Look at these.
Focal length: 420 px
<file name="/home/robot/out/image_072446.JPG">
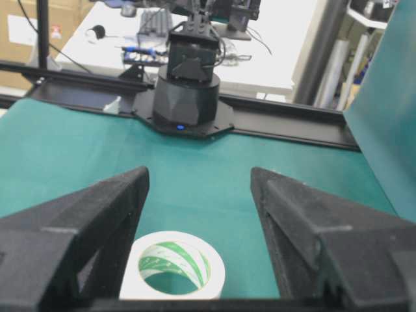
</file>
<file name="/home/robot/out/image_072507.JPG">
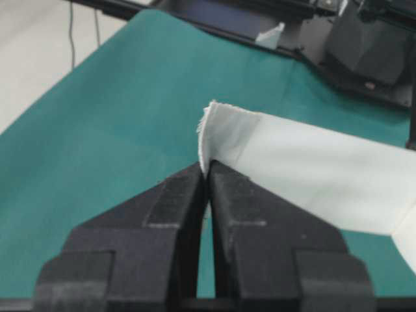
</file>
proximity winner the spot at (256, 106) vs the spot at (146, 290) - the spot at (146, 290)
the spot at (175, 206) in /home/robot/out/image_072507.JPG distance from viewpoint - 3.8 inches
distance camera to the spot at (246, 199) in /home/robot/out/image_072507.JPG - 3.9 inches
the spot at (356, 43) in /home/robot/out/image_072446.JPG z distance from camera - 138.8 inches
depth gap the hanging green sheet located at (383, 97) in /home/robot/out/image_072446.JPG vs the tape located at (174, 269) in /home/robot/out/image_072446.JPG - 13.8 inches
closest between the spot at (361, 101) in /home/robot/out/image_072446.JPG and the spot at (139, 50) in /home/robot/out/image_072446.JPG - the spot at (361, 101) in /home/robot/out/image_072446.JPG
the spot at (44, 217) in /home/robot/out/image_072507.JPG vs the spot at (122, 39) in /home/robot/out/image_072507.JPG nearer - the spot at (44, 217) in /home/robot/out/image_072507.JPG
